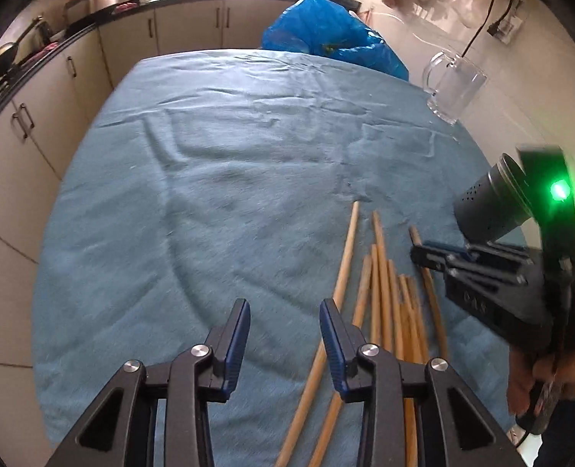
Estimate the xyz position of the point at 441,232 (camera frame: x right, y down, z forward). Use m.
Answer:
(0.173, -0.003, 0.223)

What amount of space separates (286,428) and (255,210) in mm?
167

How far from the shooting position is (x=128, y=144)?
199mm

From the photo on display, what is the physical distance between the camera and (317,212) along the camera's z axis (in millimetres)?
199

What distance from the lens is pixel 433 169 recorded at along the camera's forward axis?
0.895 ft

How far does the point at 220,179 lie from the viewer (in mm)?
197

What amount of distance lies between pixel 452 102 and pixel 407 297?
0.44 m

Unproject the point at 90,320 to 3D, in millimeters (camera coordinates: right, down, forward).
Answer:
(-147, 63, 120)

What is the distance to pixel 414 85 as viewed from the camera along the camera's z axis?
43.4cm

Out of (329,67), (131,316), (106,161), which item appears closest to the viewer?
(131,316)

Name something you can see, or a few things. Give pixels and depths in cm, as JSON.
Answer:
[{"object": "sticks", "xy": [383, 295], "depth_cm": 17.1}]

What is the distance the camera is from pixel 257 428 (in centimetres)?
11.4

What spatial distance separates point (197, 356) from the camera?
73 millimetres

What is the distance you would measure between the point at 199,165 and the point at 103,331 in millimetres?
163

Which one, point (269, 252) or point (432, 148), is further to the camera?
point (432, 148)

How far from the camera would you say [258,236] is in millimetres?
179

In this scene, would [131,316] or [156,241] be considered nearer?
[131,316]

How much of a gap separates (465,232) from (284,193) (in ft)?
0.73
